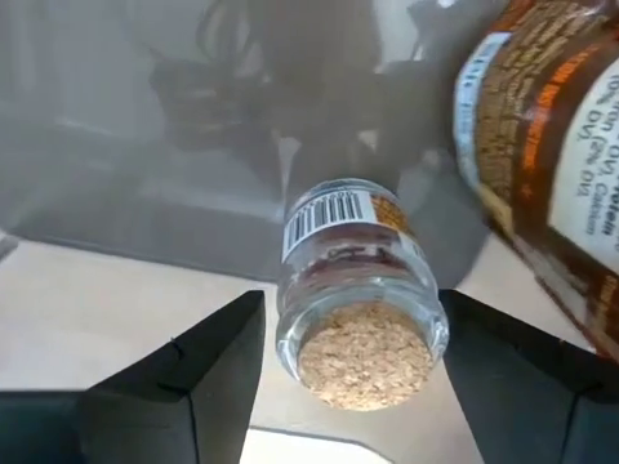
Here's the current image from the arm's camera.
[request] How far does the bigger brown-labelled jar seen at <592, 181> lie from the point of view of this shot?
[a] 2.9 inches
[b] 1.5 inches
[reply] a
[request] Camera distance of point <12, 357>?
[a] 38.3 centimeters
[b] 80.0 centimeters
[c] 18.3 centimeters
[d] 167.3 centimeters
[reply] c
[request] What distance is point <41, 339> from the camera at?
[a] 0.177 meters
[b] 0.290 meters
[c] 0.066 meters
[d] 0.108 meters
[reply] a
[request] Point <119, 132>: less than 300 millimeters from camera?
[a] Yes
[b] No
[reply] a
